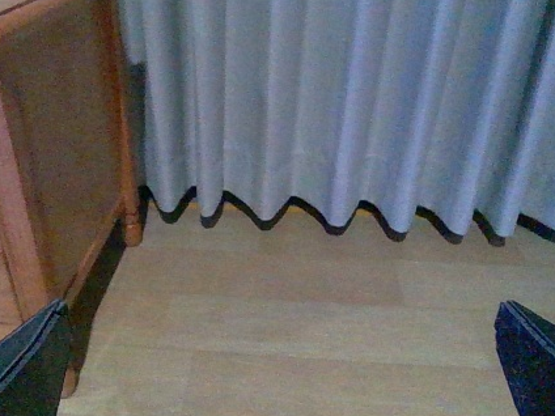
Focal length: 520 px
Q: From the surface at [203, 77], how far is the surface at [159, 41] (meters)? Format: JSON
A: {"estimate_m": 0.097}
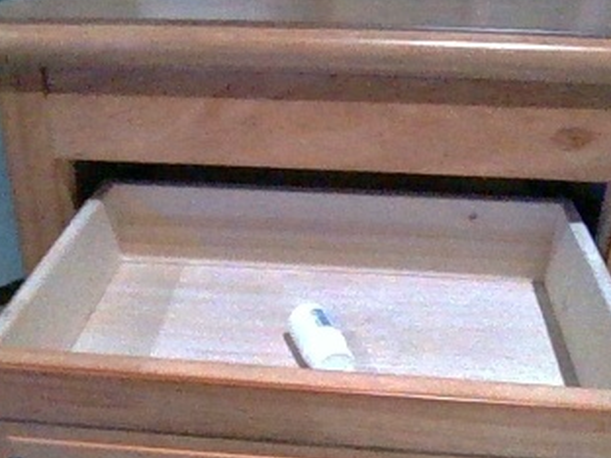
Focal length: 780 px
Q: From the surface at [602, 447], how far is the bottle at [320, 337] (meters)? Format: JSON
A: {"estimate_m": 0.181}
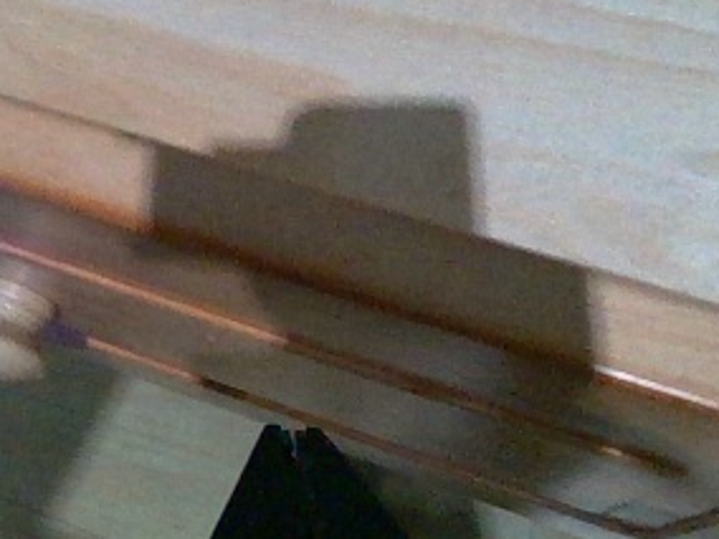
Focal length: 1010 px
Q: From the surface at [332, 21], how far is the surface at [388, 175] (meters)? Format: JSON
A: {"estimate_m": 0.050}
